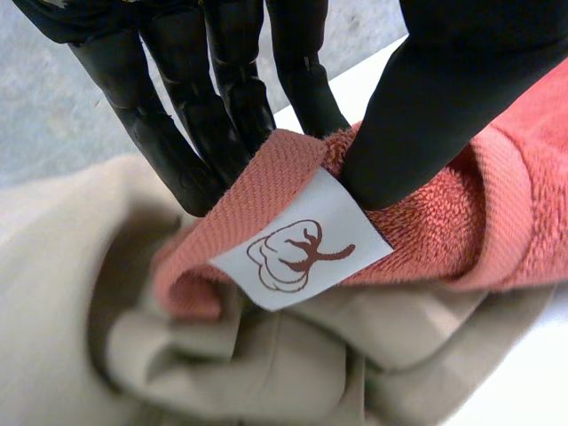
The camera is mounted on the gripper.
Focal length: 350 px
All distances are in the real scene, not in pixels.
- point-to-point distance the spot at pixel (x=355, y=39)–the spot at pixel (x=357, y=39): 0.4 cm
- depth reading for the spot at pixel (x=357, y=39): 66.6 cm
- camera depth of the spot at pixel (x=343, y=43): 66.6 cm
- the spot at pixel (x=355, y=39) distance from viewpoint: 66.5 cm
